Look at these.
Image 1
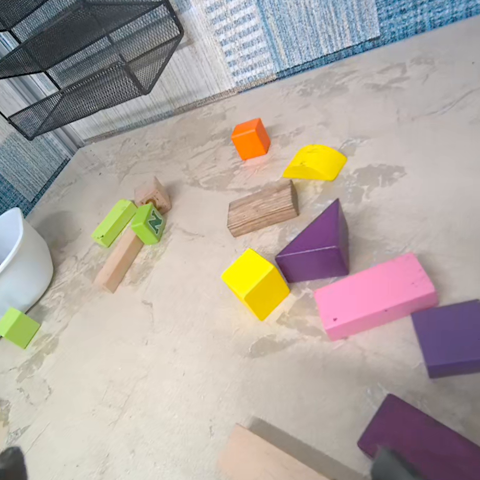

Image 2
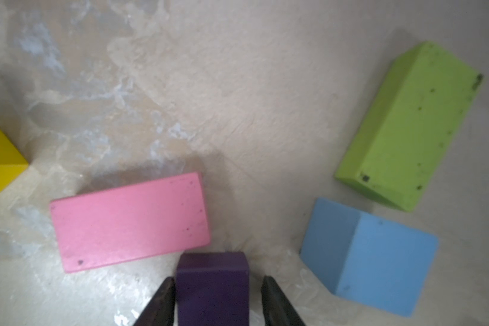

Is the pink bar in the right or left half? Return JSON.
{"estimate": "left"}
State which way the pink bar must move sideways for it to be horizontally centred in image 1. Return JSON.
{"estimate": "left"}
